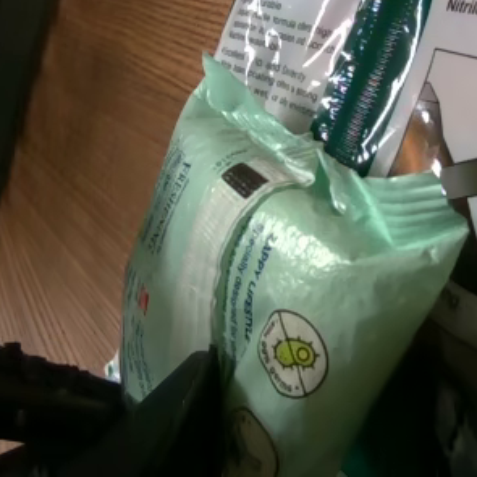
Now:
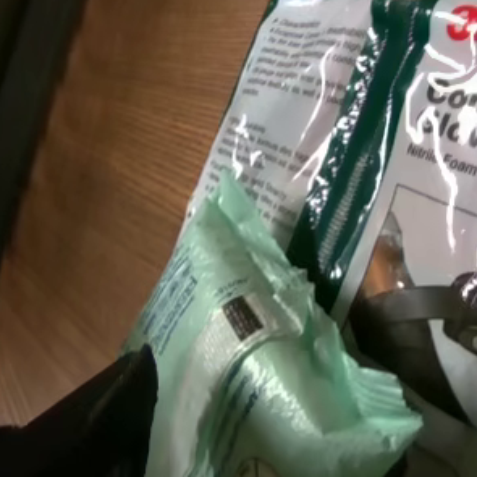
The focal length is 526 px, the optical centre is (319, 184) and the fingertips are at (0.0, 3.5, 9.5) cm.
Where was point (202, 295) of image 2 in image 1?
[198, 174]
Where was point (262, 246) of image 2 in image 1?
[261, 125]
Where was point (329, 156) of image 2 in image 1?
[355, 27]
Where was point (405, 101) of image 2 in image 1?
out of view
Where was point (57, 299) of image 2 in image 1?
[70, 188]
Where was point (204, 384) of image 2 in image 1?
[207, 259]
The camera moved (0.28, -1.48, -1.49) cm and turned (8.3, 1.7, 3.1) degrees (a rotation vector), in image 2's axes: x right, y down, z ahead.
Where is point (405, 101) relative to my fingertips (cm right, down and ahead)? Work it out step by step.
Same point in image 1: out of view, so can't triangulate
Estimated depth ≈ 12.0 cm
Right of the camera = (x - centre x) * depth / focal length = (405 - 319) * 12.0 / 526 = 2.0 cm
Down from the camera = (y - centre y) * depth / focal length = (101 - 184) * 12.0 / 526 = -1.9 cm
From the fingertips = (right, down, depth) - fingertips = (2.0, -1.9, 12.0) - (0.0, 3.5, 9.5) = (2.0, -5.4, 2.5) cm
If I closed now, would that point be between the fingertips? no
